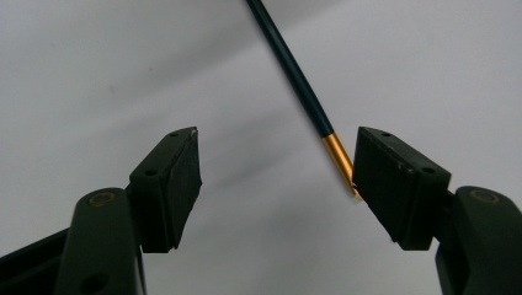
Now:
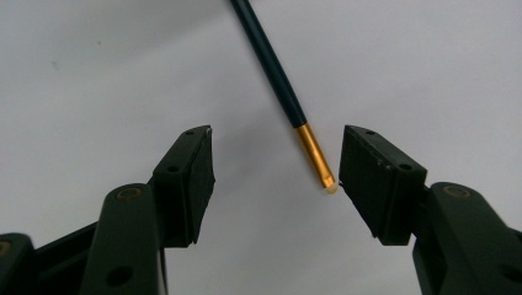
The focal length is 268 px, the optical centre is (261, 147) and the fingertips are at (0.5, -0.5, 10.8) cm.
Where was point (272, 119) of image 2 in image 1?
[297, 125]
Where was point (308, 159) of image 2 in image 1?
[337, 168]
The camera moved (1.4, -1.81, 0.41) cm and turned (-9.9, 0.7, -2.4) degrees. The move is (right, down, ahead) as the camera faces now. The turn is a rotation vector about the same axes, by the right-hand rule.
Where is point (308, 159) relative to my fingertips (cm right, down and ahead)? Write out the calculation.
In image 1: (337, 168)
Lens distortion: small
Corrected for the turn = (337, 168) rotated by (9.9, -0.7, 2.4) degrees = (334, 125)
Disparity in y = 125 - 159 = -34 px
Pixels from centre = 125 - 147 = -22 px
Depth = (focal length · move down - pixels from centre · move ahead) / disparity = (268 · (-1.81) - (-22) · 0.41) / (-34) = (-485.08 - (-9.02)) / (-34) = -476.06 / (-34) = 14.0 cm
Right of the camera = (x - centre x) · depth / focal length = (308 - 261) · 14.0 / 268 = 2.5 cm
Down from the camera = (y - centre y) · depth / focal length = (159 - 147) · 14.0 / 268 = 0.6 cm
From the fingertips = (right, down, depth) - fingertips = (2.5, 0.6, 14.0) - (0.5, -0.5, 10.8) = (2.0, 1.1, 3.2) cm
Is that point where the fingertips would close? no
